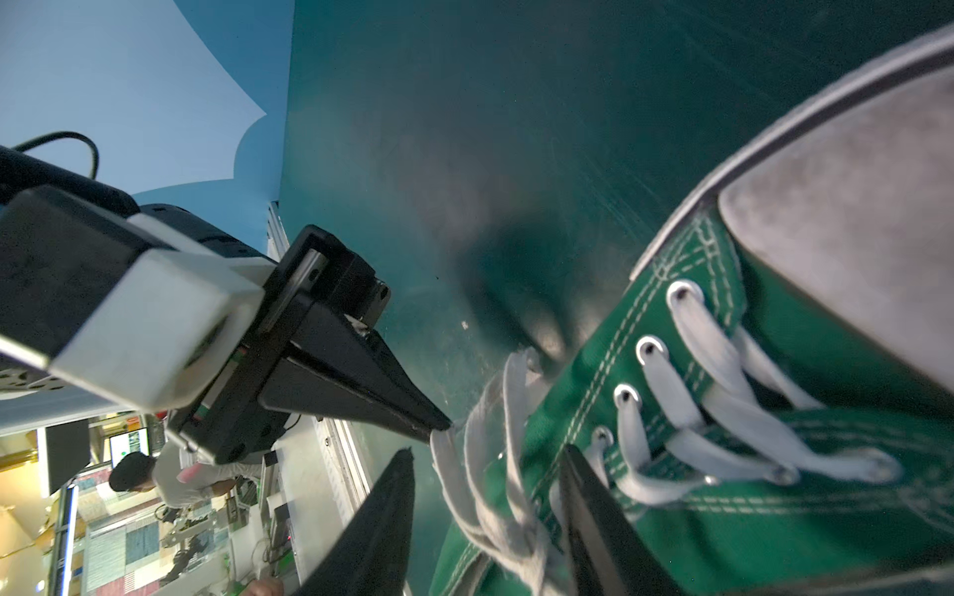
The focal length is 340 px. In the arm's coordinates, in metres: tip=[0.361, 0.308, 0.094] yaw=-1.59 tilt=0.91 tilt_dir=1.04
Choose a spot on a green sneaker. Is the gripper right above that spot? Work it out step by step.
Green sneaker: at (750, 402)
Where the gripper would land: (554, 417)
Gap right in the picture ≈ 0.055 m
Gap up in the picture ≈ 0.023 m
Picture right, in the arm's axes = (cos(yaw), sin(yaw)) = (cos(-1.59), sin(-1.59)) = (-0.019, -1.000)
Picture up, in the arm's axes = (-sin(yaw), cos(yaw)) = (1.000, -0.019)
Move = gap right × picture right + gap up × picture up = 0.055 × (-0.019, -1.000) + 0.023 × (1.000, -0.019) = (0.022, -0.055) m
New position = tip + move = (0.361, 0.308) + (0.022, -0.055) = (0.383, 0.253) m
Distance to move = √(0.022² + (-0.055)²) = 0.059 m
Lined up (within 0.02 m)? 0.059 ≥ 0.02, so no
